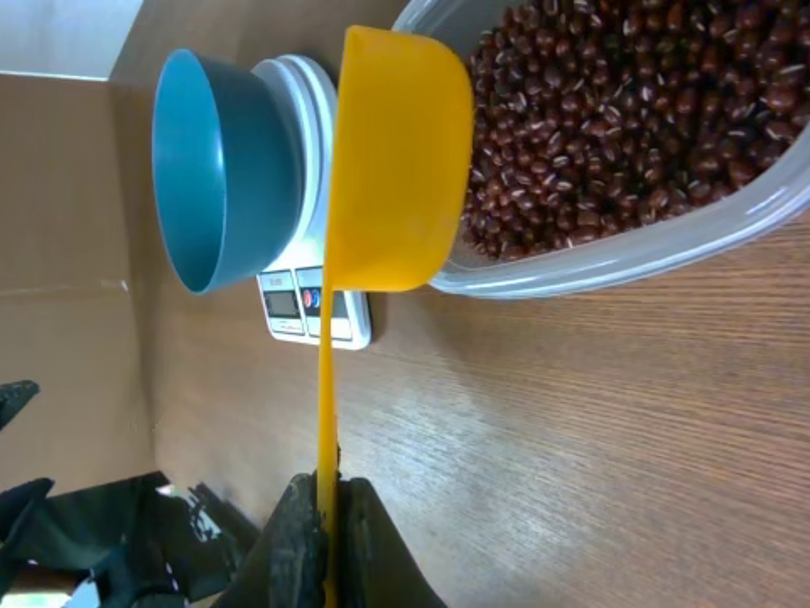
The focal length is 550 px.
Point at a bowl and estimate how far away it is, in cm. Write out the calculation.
Pixel: (226, 146)
Endpoints: (226, 65), (226, 284)
Span in the image = 284 - 65 = 219 px
Actual span ~ 14.1 cm
Distance = focal length * actual span / span in the image = 550 * 14.1 / 219 = 35.4 cm
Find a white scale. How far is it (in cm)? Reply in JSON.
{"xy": [297, 78], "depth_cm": 37.7}
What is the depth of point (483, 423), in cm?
30.9
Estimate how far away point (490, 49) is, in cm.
21.3
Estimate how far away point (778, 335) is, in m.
0.183
